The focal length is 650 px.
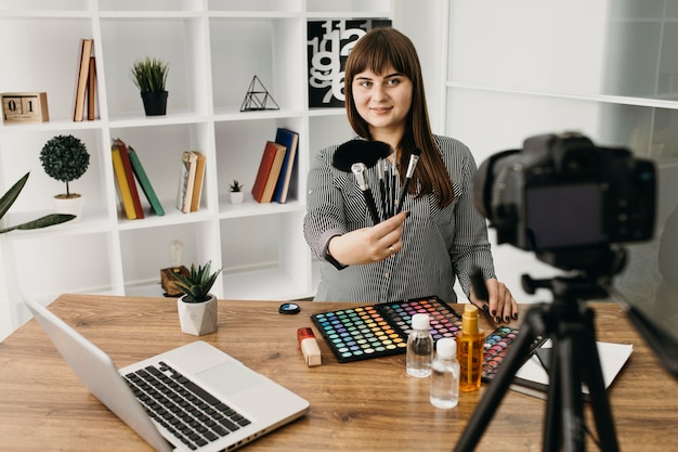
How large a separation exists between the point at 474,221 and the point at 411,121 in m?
0.35

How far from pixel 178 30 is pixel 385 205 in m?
2.15

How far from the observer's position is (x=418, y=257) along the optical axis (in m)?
1.86

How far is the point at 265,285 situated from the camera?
11.2ft

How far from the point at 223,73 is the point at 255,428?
2.59 meters

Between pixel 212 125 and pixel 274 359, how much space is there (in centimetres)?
185

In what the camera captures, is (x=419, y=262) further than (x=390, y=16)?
No

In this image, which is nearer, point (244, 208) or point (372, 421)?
point (372, 421)

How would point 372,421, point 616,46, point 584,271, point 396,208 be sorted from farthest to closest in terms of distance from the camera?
point 616,46 > point 396,208 > point 372,421 > point 584,271

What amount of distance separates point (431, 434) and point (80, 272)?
274 cm

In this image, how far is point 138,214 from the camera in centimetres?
300

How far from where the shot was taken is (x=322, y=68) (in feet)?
10.3

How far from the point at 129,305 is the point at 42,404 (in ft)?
1.53

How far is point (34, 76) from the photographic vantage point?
3.04 m

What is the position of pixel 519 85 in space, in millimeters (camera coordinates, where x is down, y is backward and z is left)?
(-596, -2732, -764)

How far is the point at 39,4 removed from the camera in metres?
3.01

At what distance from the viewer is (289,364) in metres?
1.32

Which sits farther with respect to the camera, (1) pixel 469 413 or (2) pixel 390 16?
(2) pixel 390 16

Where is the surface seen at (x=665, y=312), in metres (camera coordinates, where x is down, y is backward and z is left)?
(0.29, -2.14, -1.08)

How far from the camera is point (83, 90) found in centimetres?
277

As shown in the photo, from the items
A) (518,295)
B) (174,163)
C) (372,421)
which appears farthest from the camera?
(174,163)

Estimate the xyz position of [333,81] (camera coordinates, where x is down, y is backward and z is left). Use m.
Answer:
(-0.71, -3.18, 0.03)

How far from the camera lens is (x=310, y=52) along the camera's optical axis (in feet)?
10.2
